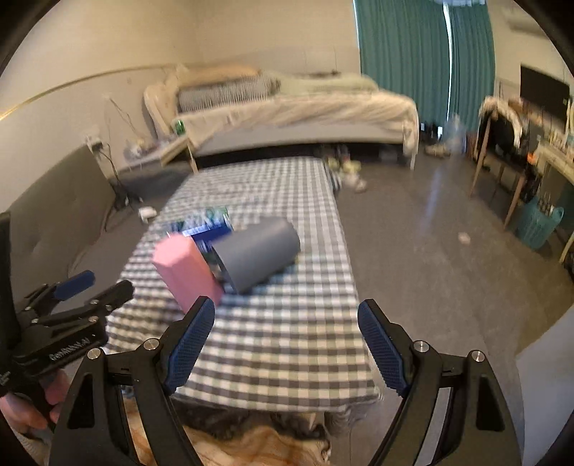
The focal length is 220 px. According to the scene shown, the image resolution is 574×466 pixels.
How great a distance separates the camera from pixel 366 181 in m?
1.509

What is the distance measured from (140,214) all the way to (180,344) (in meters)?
0.973

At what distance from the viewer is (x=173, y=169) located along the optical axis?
920 millimetres

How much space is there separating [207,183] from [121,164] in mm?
1150

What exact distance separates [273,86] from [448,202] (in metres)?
1.689

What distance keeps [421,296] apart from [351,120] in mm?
1291

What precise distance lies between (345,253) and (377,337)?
23.8 cm

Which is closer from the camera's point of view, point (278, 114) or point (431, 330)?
point (431, 330)

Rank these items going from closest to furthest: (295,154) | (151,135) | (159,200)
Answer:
1. (159,200)
2. (151,135)
3. (295,154)

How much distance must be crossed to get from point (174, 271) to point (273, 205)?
25.9 cm

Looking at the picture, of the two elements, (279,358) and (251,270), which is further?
(251,270)

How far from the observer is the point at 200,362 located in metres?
0.209

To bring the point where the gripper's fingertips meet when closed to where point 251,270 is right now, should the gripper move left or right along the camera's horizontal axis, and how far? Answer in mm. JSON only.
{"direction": "left", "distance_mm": 42}

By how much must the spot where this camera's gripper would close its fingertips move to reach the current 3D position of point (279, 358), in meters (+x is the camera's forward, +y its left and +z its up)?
(0.081, 0.009, -0.088)

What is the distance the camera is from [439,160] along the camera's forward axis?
1803 mm

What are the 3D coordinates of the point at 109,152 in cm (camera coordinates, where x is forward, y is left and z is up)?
(98.0, 111.7, 56.1)

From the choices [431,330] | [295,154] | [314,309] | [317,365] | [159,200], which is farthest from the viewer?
[295,154]

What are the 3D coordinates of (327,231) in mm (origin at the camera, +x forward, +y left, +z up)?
(356, -66, 15)

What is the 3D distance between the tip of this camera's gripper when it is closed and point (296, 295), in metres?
0.145

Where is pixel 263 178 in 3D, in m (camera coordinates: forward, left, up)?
(0.531, 0.057, 0.154)

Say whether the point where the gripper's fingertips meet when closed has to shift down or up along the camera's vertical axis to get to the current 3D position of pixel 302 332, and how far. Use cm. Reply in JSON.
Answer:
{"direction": "down", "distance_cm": 6.5}

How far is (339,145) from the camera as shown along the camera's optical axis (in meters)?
1.752

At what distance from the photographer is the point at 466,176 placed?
1.549m

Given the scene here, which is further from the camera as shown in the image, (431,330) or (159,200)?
(159,200)

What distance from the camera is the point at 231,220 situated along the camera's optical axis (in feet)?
1.336

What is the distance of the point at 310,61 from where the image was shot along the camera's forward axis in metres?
2.222

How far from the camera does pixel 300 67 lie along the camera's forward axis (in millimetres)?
2295
